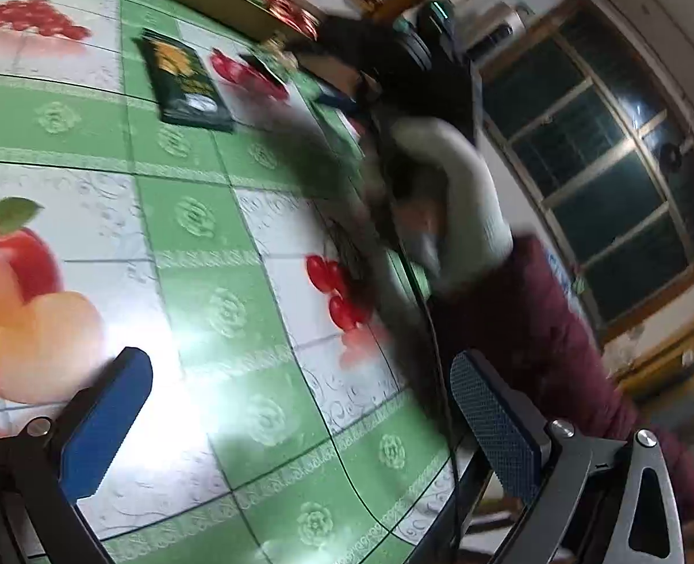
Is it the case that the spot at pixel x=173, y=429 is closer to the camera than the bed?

I can't spot any bed.

Give the depth of the spot at pixel x=345, y=94 relative to the camera. Tell me briefly.

About 406 millimeters from the camera.

